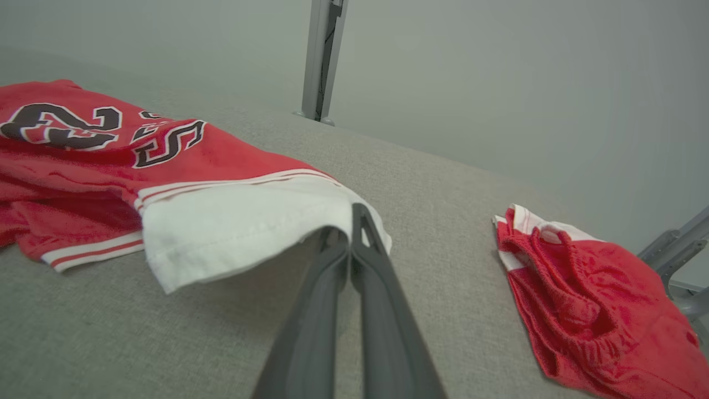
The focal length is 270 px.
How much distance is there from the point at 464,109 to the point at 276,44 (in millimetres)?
454

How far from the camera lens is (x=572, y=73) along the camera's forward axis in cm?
54.0

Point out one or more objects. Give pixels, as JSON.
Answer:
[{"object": "white sleeve", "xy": [237, 221]}]

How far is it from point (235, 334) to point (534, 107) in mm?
697

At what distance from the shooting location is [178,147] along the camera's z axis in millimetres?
209

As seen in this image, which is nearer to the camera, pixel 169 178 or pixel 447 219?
pixel 169 178

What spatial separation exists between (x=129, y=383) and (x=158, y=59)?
80.7 cm

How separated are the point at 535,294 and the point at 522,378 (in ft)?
0.199

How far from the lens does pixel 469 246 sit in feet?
0.798

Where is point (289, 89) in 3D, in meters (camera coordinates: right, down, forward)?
(-0.157, -0.263, 0.664)

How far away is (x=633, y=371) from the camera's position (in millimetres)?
154

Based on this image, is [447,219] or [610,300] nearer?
[610,300]

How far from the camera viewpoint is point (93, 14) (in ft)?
2.085

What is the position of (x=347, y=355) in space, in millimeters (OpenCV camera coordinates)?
(-4, 89, 151)

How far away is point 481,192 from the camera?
330mm

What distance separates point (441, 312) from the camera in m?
0.185

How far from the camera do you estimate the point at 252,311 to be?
158 mm

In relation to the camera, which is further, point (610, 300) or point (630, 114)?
point (630, 114)
